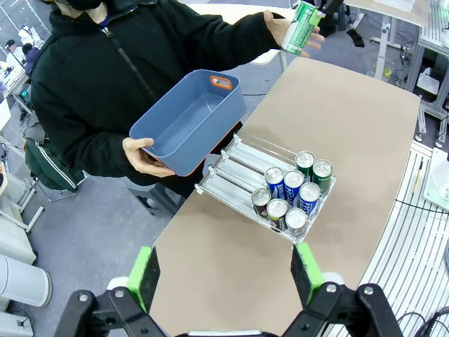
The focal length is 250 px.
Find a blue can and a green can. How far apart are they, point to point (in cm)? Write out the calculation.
Blue can: at (309, 191), depth ≈ 59.2 cm
Green can: at (321, 175), depth ≈ 60.5 cm
Gap in the image plane ≈ 5.3 cm
Depth gap = 60.5 - 59.2 = 1.3 cm
Distance = sqrt(gap in the image plane^2 + depth gap^2) = sqrt(5.3^2 + 1.3^2) = 5.5 cm
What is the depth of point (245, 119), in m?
2.159
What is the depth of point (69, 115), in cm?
61.7
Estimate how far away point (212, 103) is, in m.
0.729
